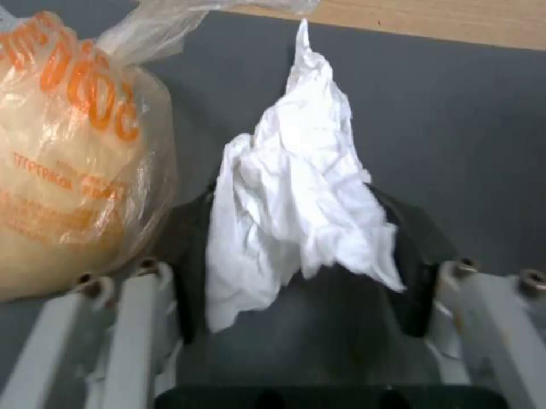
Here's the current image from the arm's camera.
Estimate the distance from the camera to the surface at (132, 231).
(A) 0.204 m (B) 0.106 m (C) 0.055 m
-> B
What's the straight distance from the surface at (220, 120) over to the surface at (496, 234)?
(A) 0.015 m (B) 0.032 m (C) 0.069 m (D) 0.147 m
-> D
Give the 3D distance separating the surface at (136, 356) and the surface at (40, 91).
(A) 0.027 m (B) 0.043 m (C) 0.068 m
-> C
